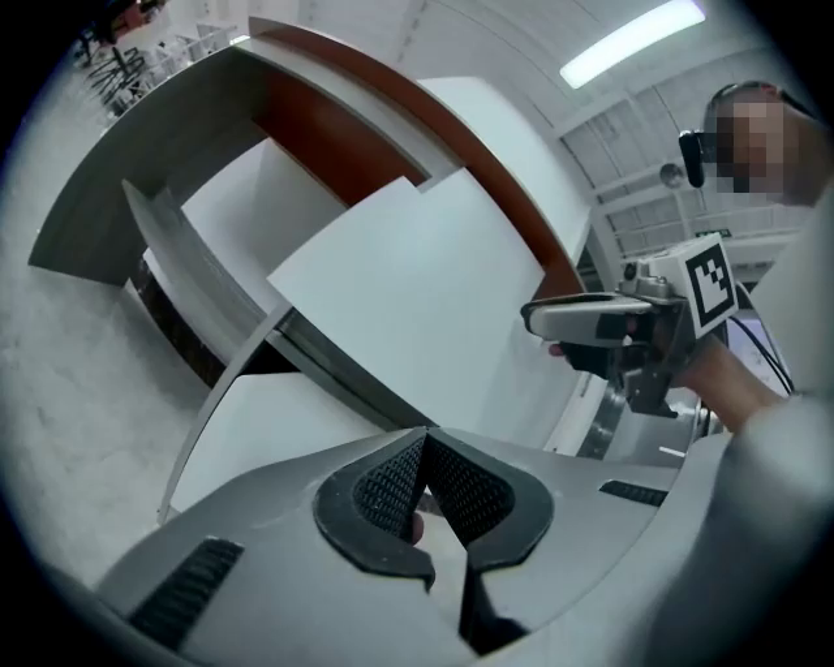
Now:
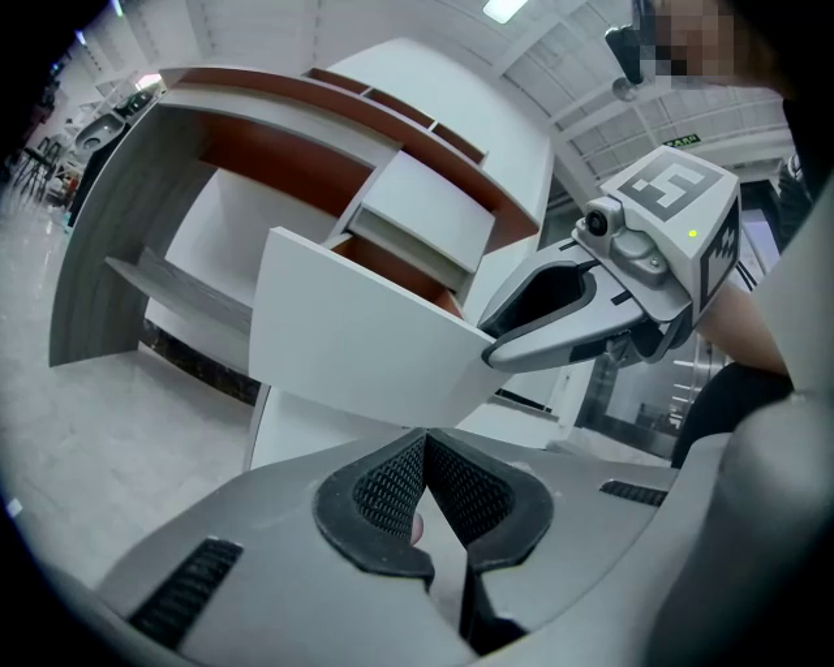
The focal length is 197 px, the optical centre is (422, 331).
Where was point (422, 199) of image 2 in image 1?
[475, 225]
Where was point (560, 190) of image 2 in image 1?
[587, 261]
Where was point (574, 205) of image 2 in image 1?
[595, 277]
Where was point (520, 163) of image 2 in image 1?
[558, 224]
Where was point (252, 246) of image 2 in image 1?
[271, 225]
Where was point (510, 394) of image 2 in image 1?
hidden
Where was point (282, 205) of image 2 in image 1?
[316, 194]
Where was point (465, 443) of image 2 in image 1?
on the gripper
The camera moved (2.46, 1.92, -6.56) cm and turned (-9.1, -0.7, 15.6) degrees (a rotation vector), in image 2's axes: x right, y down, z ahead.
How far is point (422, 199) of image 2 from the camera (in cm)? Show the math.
In image 1: (475, 225)
Lens distortion: too large to triangulate
Depth by eye: about 26.3 cm
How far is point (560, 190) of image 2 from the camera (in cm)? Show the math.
In image 1: (587, 261)
Lens distortion: too large to triangulate
Depth by eye: about 157.8 cm
